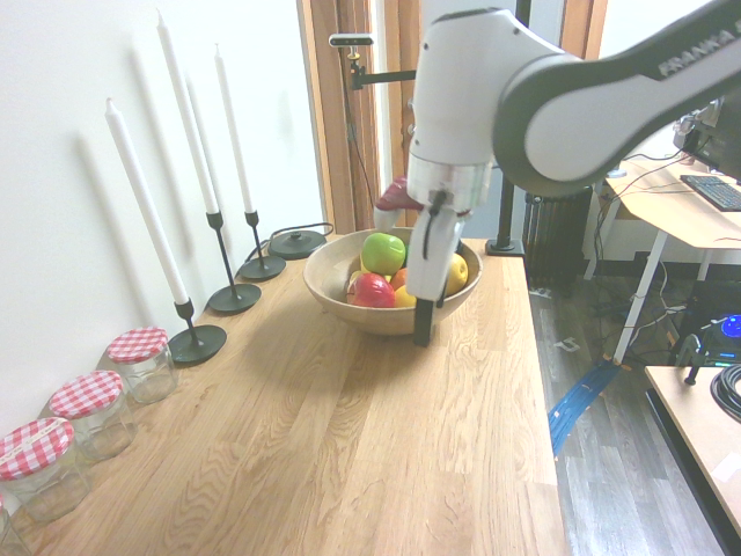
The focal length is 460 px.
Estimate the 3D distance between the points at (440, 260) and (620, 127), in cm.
18.2
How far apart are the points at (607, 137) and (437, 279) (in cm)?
18.9
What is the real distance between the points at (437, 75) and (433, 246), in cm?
15.4
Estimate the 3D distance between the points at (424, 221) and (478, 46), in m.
0.159
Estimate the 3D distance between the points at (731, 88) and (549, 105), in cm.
12.1
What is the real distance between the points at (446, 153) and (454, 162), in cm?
1.2
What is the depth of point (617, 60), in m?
0.323
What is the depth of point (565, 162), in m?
0.340
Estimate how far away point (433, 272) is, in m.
0.447
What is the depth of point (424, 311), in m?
0.524
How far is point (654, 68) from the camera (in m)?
0.313
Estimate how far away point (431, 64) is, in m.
0.416
